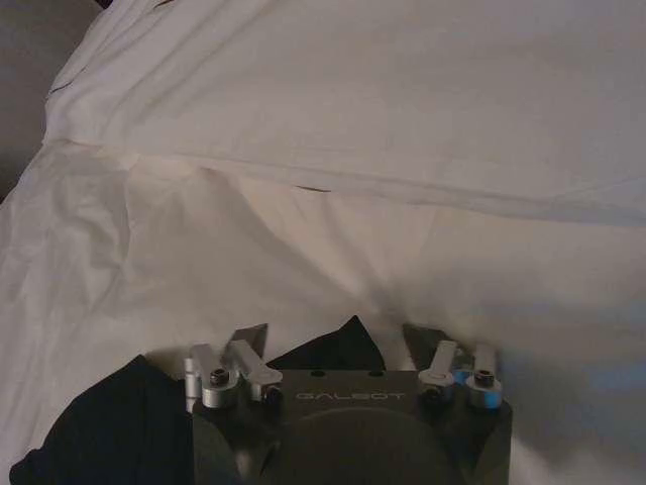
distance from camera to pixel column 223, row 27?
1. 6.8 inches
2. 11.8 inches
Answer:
2. 11.8 inches
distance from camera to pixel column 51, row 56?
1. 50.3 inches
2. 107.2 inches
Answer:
2. 107.2 inches
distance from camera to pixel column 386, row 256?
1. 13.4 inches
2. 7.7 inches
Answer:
2. 7.7 inches
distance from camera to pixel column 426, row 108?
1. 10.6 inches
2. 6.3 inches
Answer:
2. 6.3 inches
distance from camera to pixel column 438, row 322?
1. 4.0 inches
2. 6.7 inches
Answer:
2. 6.7 inches
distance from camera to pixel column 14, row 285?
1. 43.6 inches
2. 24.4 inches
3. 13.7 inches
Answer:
2. 24.4 inches
